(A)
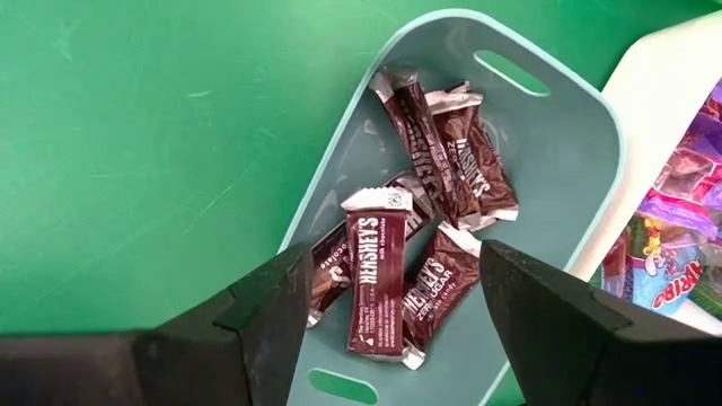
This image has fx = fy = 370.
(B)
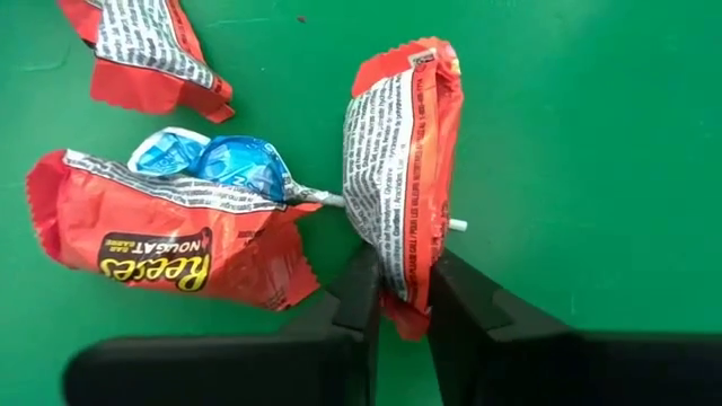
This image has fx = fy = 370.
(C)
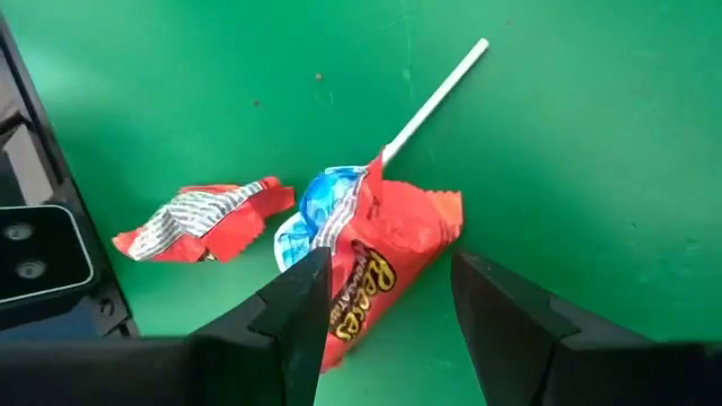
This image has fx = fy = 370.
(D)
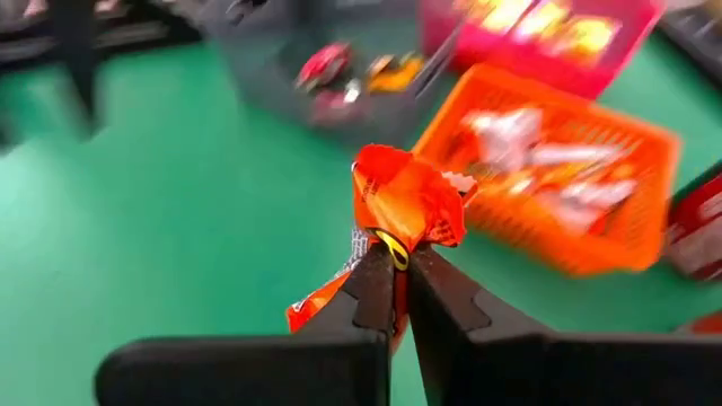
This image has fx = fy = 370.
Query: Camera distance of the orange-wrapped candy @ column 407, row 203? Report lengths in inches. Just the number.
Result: 4.1
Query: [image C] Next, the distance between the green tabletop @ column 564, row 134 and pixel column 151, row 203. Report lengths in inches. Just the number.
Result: 6.5
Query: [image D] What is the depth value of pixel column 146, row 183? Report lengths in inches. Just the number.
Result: 12.3
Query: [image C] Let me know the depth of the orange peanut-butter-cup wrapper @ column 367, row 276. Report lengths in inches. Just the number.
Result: 3.9
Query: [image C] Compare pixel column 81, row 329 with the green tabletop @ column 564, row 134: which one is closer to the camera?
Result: green tabletop @ column 564, row 134
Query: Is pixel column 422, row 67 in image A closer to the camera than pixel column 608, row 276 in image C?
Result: no
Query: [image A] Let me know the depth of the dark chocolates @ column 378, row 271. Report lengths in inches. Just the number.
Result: 6.4
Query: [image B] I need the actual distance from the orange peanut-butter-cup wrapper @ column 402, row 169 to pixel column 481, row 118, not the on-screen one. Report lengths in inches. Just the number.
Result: 1.8
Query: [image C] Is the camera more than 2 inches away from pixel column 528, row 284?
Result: yes
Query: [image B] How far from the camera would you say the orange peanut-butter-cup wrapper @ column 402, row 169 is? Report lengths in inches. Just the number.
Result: 3.3
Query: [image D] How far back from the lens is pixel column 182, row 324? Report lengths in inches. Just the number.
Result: 9.7
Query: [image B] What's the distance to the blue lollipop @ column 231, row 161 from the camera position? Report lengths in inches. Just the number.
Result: 3.8
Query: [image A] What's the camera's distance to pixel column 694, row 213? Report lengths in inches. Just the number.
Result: 6.2
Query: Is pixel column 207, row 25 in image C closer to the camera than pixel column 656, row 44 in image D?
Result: yes
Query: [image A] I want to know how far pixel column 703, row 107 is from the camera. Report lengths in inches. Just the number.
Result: 6.1
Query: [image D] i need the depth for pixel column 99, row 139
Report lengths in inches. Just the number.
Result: 13.5
